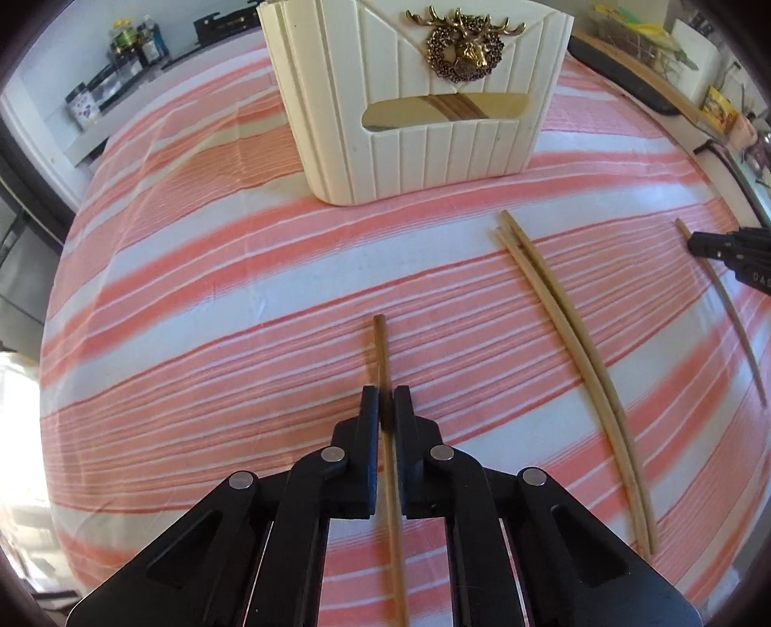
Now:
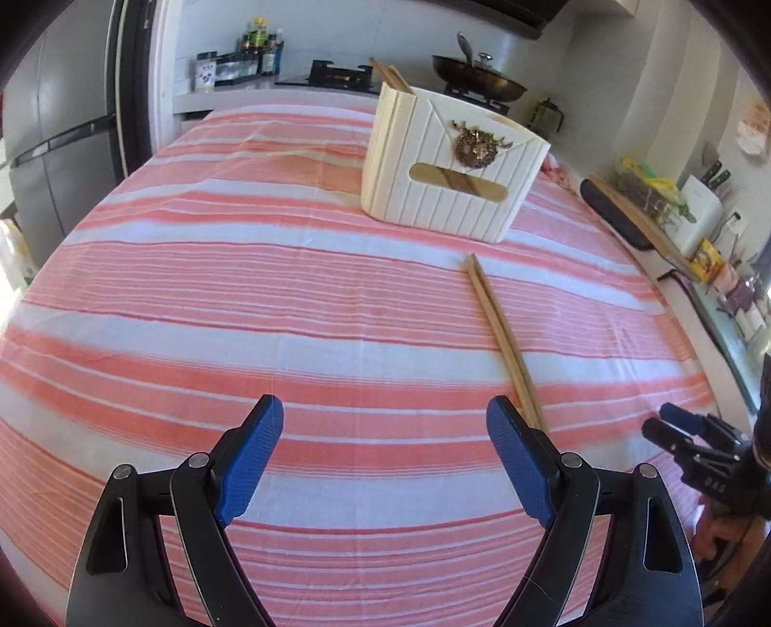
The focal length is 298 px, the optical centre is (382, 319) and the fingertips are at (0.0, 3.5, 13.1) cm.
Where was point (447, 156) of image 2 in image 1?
[420, 74]
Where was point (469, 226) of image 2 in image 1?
[482, 164]
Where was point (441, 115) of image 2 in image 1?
[380, 8]
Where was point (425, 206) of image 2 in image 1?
[409, 161]
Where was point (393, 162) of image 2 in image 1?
[330, 116]
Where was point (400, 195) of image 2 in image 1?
[364, 161]
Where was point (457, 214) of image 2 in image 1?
[461, 154]
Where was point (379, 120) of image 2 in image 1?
[272, 56]
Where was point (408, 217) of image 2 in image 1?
[389, 186]
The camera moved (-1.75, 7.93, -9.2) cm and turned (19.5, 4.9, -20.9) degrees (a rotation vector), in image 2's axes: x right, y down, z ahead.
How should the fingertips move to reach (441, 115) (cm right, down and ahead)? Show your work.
In image 1: (380, 8)
Lens distortion: too large to triangulate
Depth by eye ≈ 19.2 cm
Right of the camera ≈ 4.7 cm
Down from the camera ≈ -16.1 cm
From the fingertips = (right, down, depth) - fingertips = (4.7, -16.1, 19.2) - (0.0, 3.5, 13.1) = (4.7, -19.6, 6.1) cm
Would closing now pinch that exact spot? no
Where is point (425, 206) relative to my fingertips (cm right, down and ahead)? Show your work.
In image 1: (409, 161)
Lens distortion: large, but it has little effect on this depth
With the camera's turn undone = (409, 161) rotated by (-19.5, -4.9, 20.9) degrees = (414, 287)
Disparity in y = 287 - 206 = 81 px
Pixels from centre = 287 - 319 = -32 px
Depth = (focal length * move down - pixels from centre * move ahead) / disparity = (298 * 7.93 - (-32) * (-9.2)) / 81 = (2363.14 - 294.4) / 81 = 2068.74 / 81 = 25.5 cm
Right of the camera ≈ 3.9 cm
Down from the camera ≈ -10.3 cm
From the fingertips = (right, down, depth) - fingertips = (3.9, -10.3, 25.5) - (0.0, 3.5, 13.1) = (3.9, -13.8, 12.4) cm
Would closing now pinch that exact spot? no
